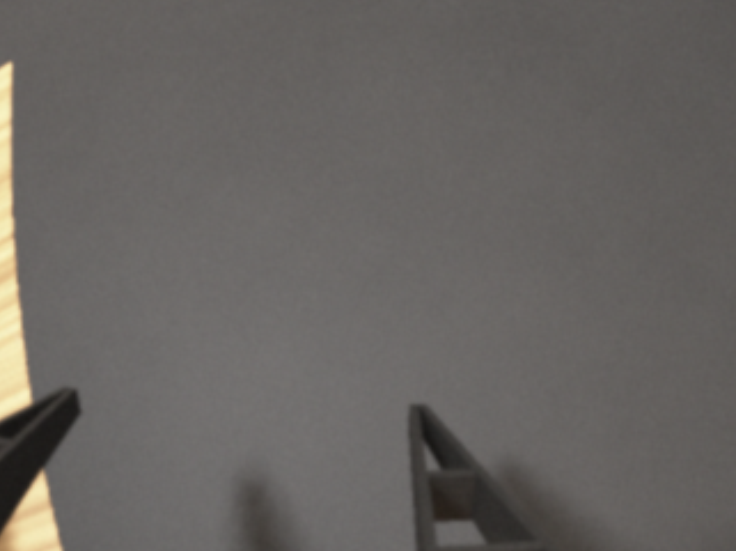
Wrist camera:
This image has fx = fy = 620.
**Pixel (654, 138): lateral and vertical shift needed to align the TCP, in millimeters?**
right 121 millimeters and up 46 millimeters

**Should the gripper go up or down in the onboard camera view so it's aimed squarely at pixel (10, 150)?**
up

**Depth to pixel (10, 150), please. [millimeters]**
255 millimeters

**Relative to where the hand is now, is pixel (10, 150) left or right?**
left

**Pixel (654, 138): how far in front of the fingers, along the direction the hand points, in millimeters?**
89 millimeters

